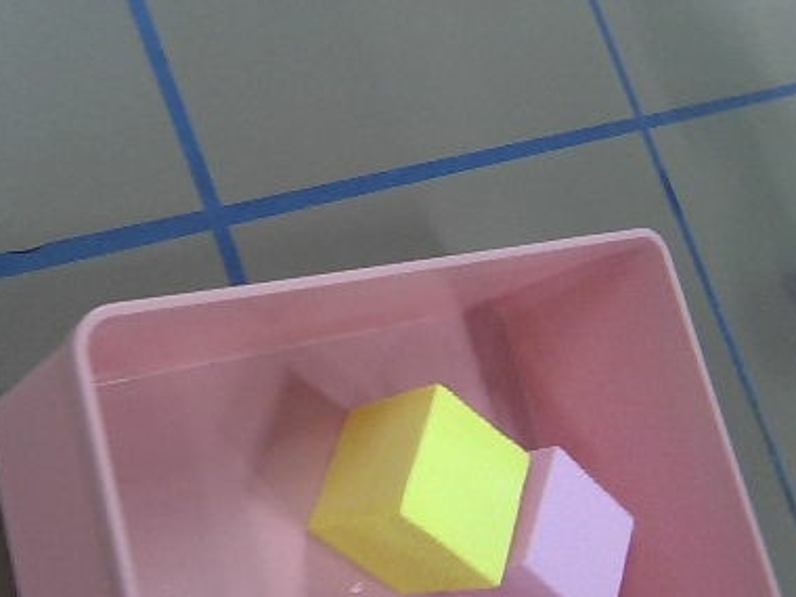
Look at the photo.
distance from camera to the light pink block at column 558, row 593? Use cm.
42.0 cm

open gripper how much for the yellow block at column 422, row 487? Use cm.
8.2 cm

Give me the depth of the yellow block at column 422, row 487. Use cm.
39.4 cm

